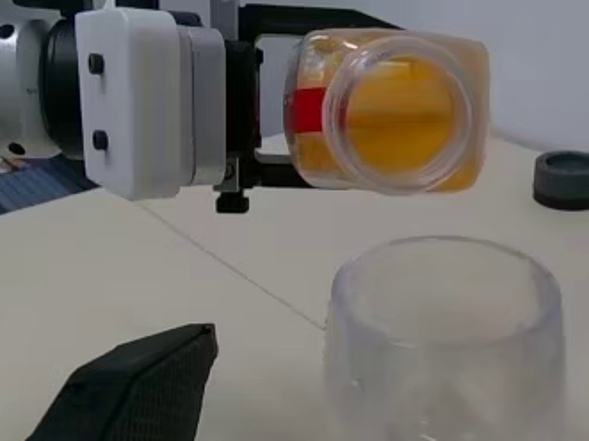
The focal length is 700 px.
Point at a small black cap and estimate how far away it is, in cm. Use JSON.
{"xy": [570, 176], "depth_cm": 62.5}
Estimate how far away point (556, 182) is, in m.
0.633
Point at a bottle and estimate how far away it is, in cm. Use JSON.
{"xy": [383, 105], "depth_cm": 19.2}
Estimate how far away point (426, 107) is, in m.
0.194
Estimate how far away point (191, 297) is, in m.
0.526
